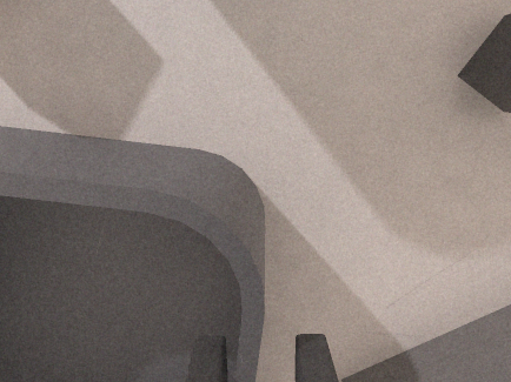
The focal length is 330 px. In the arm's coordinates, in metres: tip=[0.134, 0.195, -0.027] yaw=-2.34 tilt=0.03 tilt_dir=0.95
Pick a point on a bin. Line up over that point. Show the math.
Bin: pixel (60, 303)
Where the gripper would land: (262, 276)
Error right in the image: about -0.101 m
Error up in the image: about -0.013 m
Image right, in the arm's axes = (cos(yaw), sin(yaw)) = (cos(-2.34), sin(-2.34)) = (-0.696, -0.718)
Image up, in the arm's axes = (-sin(yaw), cos(yaw)) = (0.718, -0.696)
Move = error right * image right + error up * image up = -0.101 * (-0.696, -0.718) + (-0.013) * (0.718, -0.696) = (0.061, 0.082) m
Goal = tip + move = (0.134, 0.195) + (0.061, 0.082) = (0.195, 0.277) m
Length of the move = sqrt(0.061^2 + 0.082^2) = 0.102 m
Lined up already (within 0.02 m)? 0.102 >= 0.02, so no
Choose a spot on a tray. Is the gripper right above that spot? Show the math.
Tray: pixel (496, 375)
Where the gripper would land: (262, 276)
Error right in the image: about 0.099 m
Error up in the image: about -0.031 m
Image right, in the arm's axes = (cos(yaw), sin(yaw)) = (cos(-2.34), sin(-2.34)) = (-0.696, -0.718)
Image up, in the arm's axes = (-sin(yaw), cos(yaw)) = (0.718, -0.696)
Move = error right * image right + error up * image up = 0.099 * (-0.696, -0.718) + (-0.031) * (0.718, -0.696) = (-0.091, -0.050) m
Goal = tip + move = (0.134, 0.195) + (-0.091, -0.050) = (0.043, 0.145) m
Length of the move = sqrt((-0.091)^2 + (-0.050)^2) = 0.104 m
Lined up (within 0.02 m)? 0.104 >= 0.02, so no
